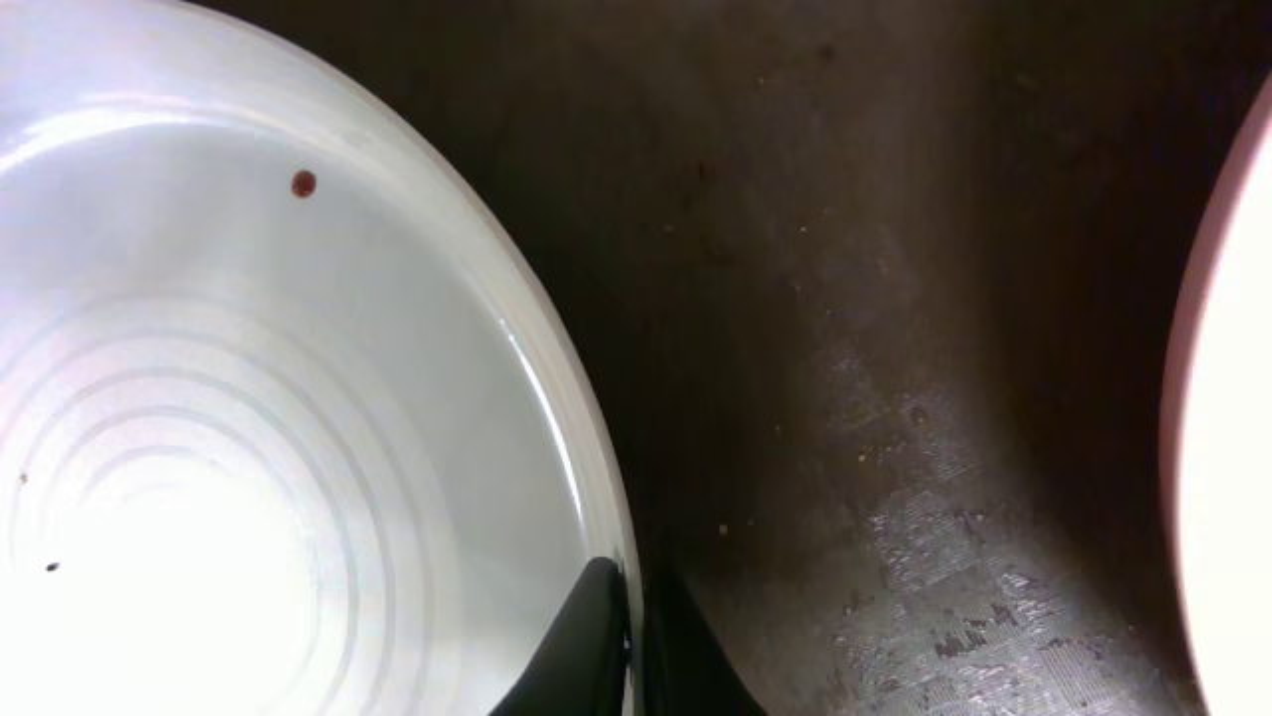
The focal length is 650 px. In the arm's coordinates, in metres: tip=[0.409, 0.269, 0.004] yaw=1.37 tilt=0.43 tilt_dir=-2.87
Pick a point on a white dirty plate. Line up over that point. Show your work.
White dirty plate: at (315, 506)
Going straight down, the gripper lands at: (642, 566)
Gap right in the picture: about -0.060 m
Gap up in the picture: about 0.006 m
Picture right, in the arm's axes = (cos(yaw), sin(yaw)) = (cos(1.37), sin(1.37)) = (0.199, 0.980)
Picture up, in the arm's axes = (-sin(yaw), cos(yaw)) = (-0.980, 0.199)
Move = gap right * picture right + gap up * picture up = -0.060 * (0.199, 0.980) + 0.006 * (-0.980, 0.199) = (-0.018, -0.058) m
Target = tip + move = (0.409, 0.269) + (-0.018, -0.058) = (0.391, 0.211) m
Distance to move = sqrt((-0.018)^2 + (-0.058)^2) = 0.061 m
Lined up already (within 0.02 m)? 0.061 >= 0.02, so no
